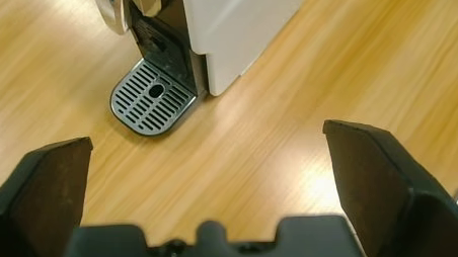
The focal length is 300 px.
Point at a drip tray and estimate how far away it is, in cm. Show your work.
Position in the image: (149, 101)
Endpoints: (120, 81), (177, 121)
Size in pixels = √((177 − 120)² + (121 − 81)²) = 70 px
Physical size ≈ 8.3 cm
Distance = focal length × physical size / size in pixels = 300 × 8.3 / 70 = 35.6 cm
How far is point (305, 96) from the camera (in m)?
0.357
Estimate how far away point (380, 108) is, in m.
0.349
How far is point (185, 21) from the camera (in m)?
0.221
